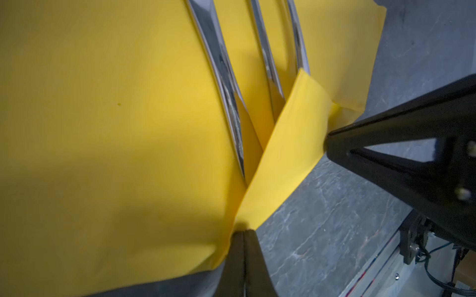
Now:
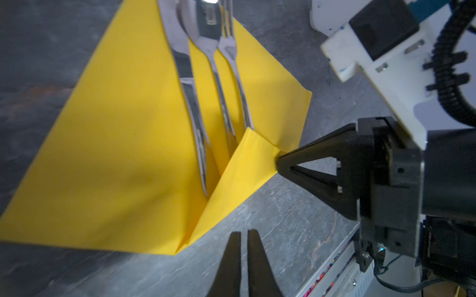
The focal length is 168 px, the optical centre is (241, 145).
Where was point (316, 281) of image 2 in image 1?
[357, 281]
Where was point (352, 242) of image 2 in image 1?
[398, 232]
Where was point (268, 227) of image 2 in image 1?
[310, 228]
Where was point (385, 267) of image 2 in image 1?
[426, 255]
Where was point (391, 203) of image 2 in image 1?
out of view
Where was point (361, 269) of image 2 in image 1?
[406, 262]
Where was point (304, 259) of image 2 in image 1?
[349, 259]
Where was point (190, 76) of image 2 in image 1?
out of view
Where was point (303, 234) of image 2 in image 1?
[350, 231]
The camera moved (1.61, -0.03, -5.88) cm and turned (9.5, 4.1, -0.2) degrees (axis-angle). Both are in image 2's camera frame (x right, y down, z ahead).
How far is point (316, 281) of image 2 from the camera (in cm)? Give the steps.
In image 1: (357, 281)
Lens distortion: small, but non-square pixels can throw off triangulation
Estimated depth ~ 23.5 cm
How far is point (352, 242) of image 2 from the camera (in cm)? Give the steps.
In image 1: (398, 232)
Lens distortion: small, but non-square pixels can throw off triangulation
Estimated depth ~ 29.6 cm
